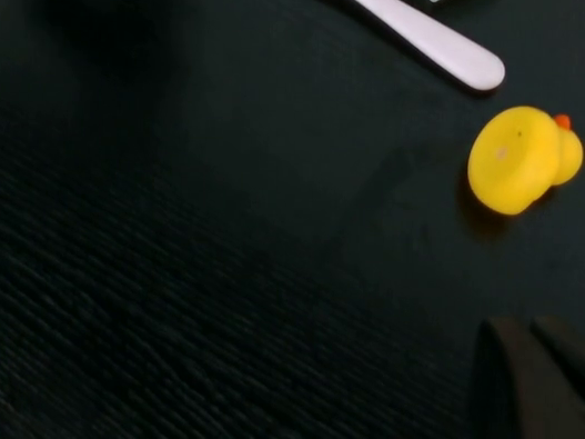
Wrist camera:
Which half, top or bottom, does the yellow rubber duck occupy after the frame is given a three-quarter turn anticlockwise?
Bottom.
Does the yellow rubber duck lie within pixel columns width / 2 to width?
Yes.
